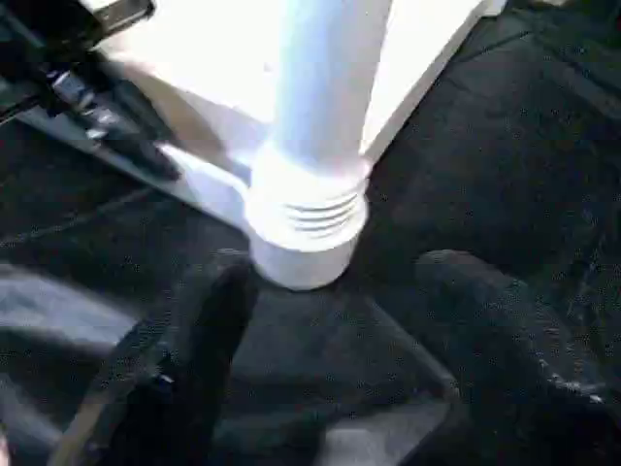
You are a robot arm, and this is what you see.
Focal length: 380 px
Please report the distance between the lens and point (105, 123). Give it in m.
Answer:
I'd say 0.183 m.
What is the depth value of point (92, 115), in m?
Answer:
0.181 m, roughly.
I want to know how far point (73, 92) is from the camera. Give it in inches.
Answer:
7.1 in from the camera.
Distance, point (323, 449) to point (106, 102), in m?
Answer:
Looks like 0.189 m.
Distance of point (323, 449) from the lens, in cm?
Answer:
It's roughly 16.6 cm from the lens.
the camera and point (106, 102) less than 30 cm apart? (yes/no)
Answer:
Yes
